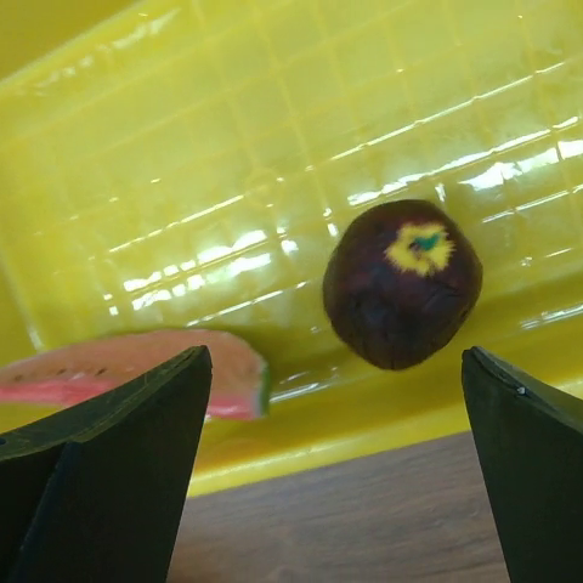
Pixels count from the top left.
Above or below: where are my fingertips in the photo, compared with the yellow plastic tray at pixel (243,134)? Below.
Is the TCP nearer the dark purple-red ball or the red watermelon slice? The dark purple-red ball.
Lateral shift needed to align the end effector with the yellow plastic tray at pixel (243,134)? Left: 0.046 meters.
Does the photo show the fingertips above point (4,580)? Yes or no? Yes.
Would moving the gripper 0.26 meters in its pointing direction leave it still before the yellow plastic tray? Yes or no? No.
